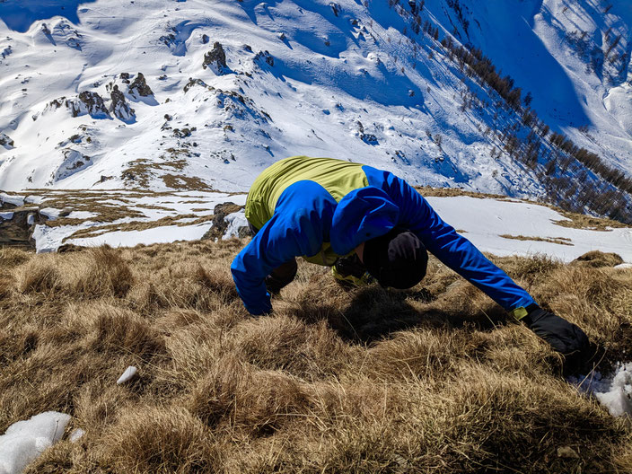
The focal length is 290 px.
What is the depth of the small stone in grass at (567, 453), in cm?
119.2
